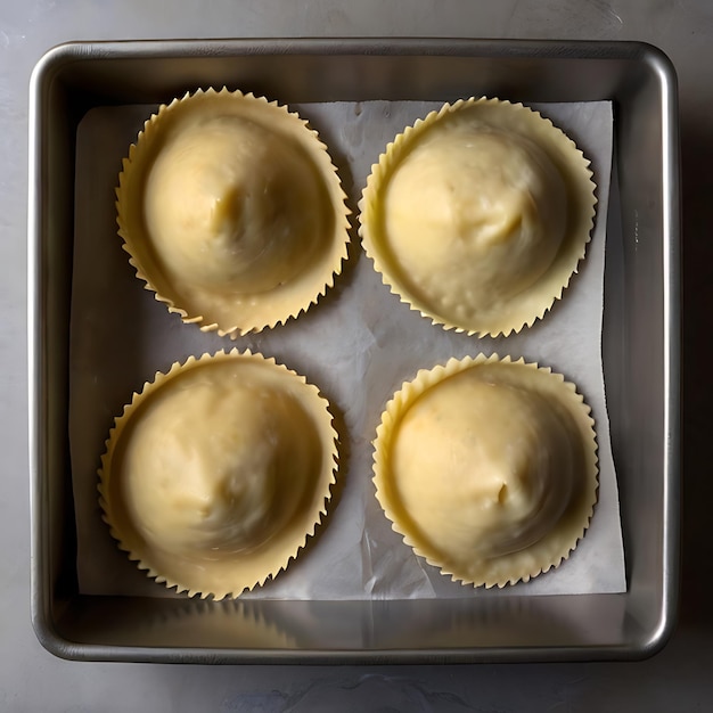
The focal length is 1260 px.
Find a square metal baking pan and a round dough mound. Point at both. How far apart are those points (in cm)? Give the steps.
Square metal baking pan: pixel (621, 353), depth ≈ 47.2 cm
Round dough mound: pixel (232, 212), depth ≈ 44.2 cm
Difference across the image ≈ 15.1 cm
Depth difference = 47.2 - 44.2 = 3.0 cm
Total distance = √(difference across the image² + depth difference²) = √(15.1² + 3.0²) = 15.4 cm
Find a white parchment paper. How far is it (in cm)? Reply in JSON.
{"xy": [329, 357], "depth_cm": 47.6}
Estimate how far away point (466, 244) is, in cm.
45.1
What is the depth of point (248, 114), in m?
0.47
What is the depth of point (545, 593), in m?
0.47
